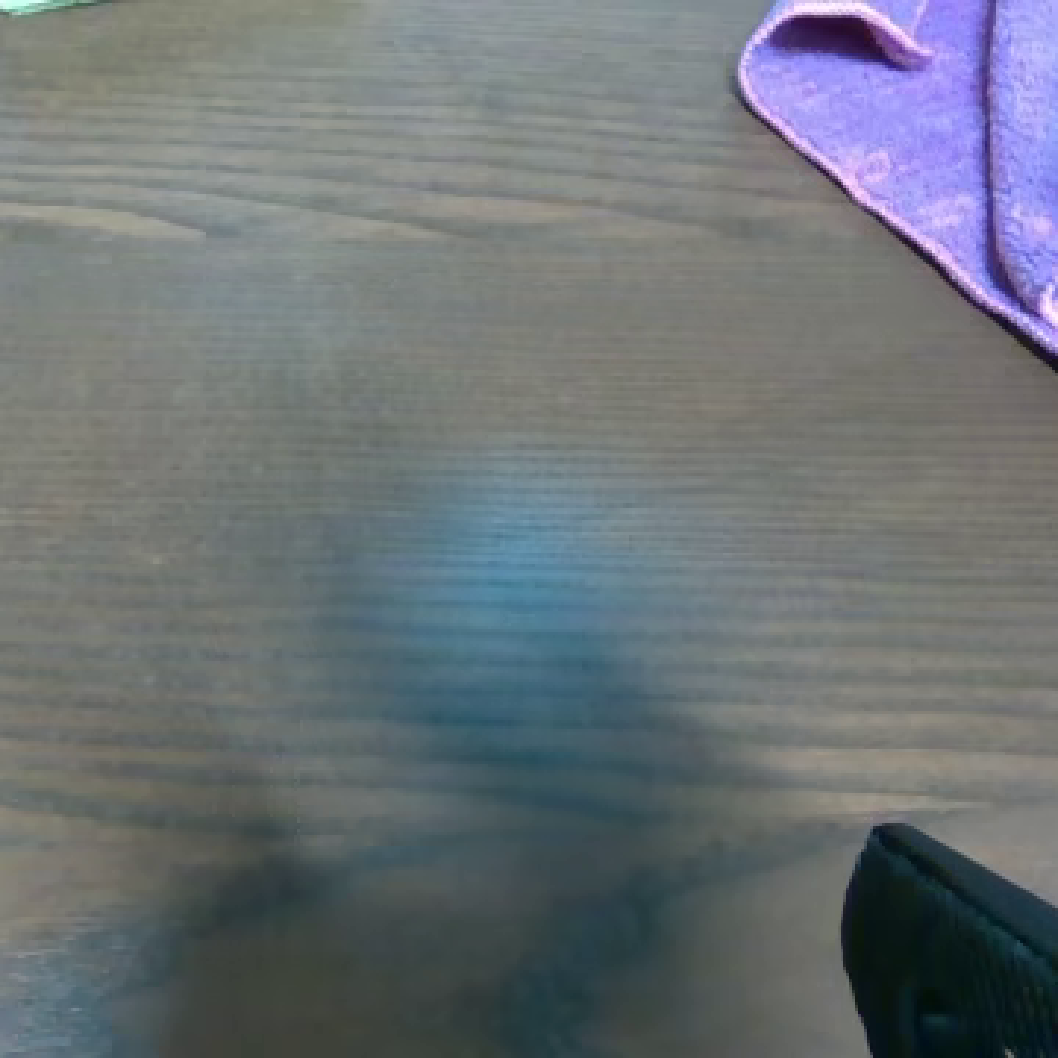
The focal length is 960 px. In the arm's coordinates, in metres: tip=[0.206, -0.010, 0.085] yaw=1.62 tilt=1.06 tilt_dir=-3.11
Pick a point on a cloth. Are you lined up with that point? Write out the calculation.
Cloth: at (971, 107)
Spot straight below the gripper: (373, 1011)
Offset right in the image: about 0.198 m
Offset up in the image: about 0.281 m
Image right, in the arm's axes = (cos(yaw), sin(yaw)) = (cos(1.62), sin(1.62)) = (-0.049, 0.999)
Image up, in the arm's axes = (-sin(yaw), cos(yaw)) = (-0.999, -0.049)
Move = offset right * image right + offset up * image up = 0.198 * (-0.049, 0.999) + 0.281 * (-0.999, -0.049) = (-0.290, 0.184) m
New position = tip + move = (0.206, -0.010) + (-0.290, 0.184) = (-0.084, 0.174) m
Length of the move = sqrt((-0.290)^2 + 0.184^2) = 0.343 m
Lined up (within 0.02 m)? 0.343 >= 0.02, so no
